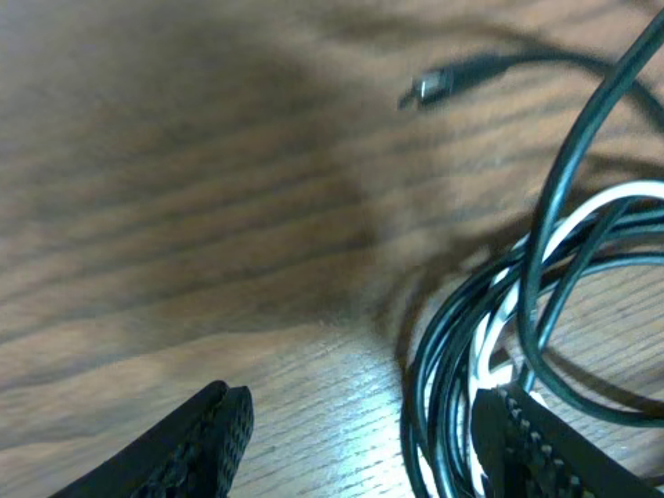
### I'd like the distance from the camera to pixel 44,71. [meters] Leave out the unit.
0.15

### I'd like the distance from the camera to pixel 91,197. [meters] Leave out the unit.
0.15

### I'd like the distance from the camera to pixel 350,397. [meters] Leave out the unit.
0.15

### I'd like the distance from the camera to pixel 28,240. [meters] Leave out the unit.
0.15

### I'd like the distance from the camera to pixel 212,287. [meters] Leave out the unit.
0.15

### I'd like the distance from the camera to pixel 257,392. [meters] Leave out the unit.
0.15

